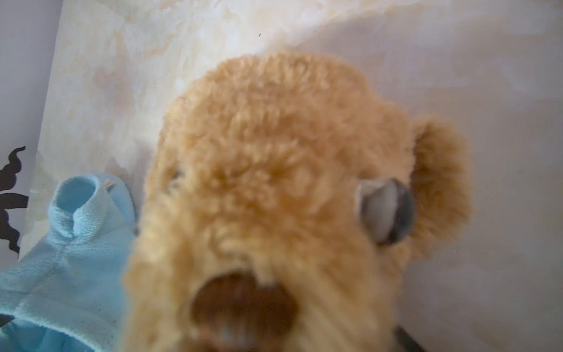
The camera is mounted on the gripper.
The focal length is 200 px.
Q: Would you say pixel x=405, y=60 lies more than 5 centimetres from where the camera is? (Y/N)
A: Y
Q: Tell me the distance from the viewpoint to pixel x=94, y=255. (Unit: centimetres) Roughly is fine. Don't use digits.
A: nineteen centimetres
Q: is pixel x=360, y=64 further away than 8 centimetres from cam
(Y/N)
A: Y
